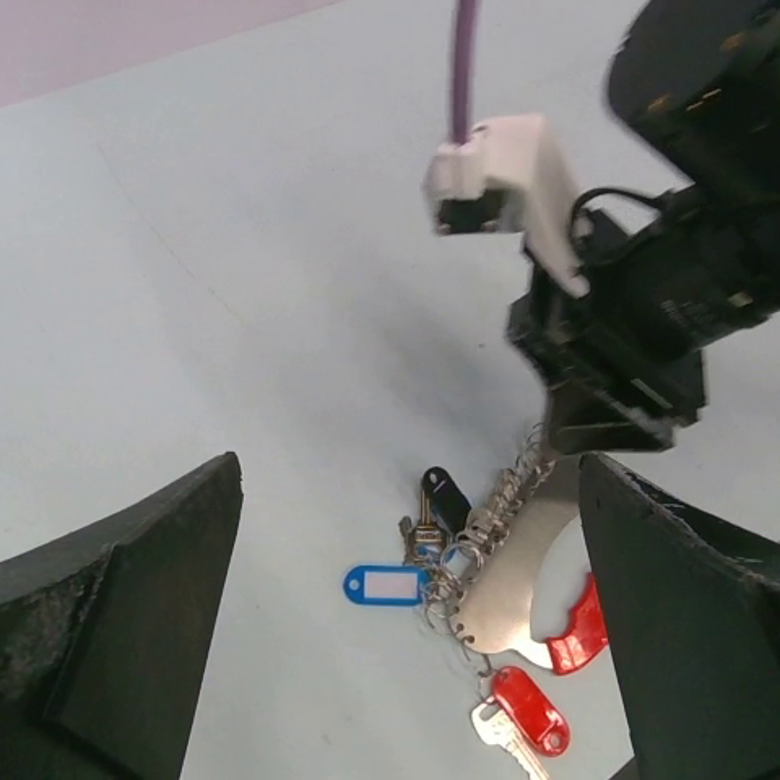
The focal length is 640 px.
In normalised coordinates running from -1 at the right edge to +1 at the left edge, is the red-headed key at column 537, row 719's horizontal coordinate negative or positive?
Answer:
negative
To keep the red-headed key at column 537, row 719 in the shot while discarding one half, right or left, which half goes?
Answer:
left
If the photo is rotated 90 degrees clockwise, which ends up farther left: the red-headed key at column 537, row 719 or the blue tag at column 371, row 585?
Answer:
the red-headed key
